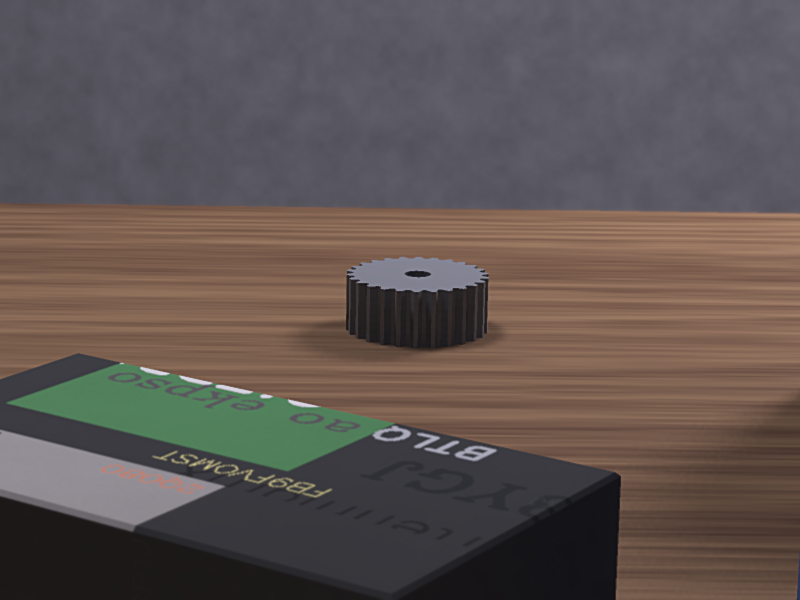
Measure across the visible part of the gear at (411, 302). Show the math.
Physical size ≈ 4.5 cm
Edge pixels: (346, 302), (487, 302)
Size in pixels = 487 − 346 = 141 px
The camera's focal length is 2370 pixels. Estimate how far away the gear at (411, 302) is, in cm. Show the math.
Distance from the camera = focal length × physical size ÷ size in pixels = 2370 × 4.5 ÷ 141 = 75.6 cm
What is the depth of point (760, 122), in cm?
348.3
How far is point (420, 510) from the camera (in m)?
0.375
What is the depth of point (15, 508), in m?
0.379
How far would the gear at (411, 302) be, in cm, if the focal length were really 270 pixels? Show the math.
Distance from the camera = focal length × physical size ÷ size in pixels = 270 × 4.5 ÷ 141 = 8.6 cm
